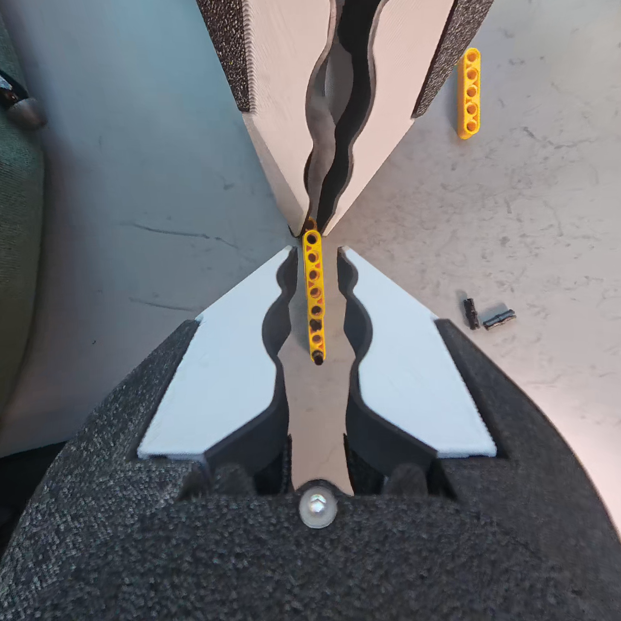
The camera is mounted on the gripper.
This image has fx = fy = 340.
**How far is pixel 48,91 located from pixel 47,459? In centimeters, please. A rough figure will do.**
17

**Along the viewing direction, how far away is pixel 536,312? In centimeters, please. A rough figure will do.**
18

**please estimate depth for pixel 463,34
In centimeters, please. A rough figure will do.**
10

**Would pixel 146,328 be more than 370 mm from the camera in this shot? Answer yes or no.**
no

